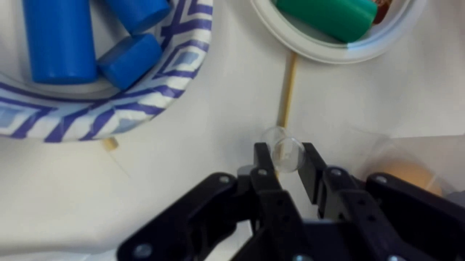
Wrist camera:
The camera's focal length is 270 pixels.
the blue block located at (134, 55) grasp width: 3.4 centimetres.
point-to-point distance the white bowl located at (315, 45)–the blue block located at (134, 55): 12.1 centimetres.
viewer distance to the blue block located at (134, 55): 14.4 centimetres.
the white bowl located at (315, 45) depth (from camera): 18.9 centimetres.
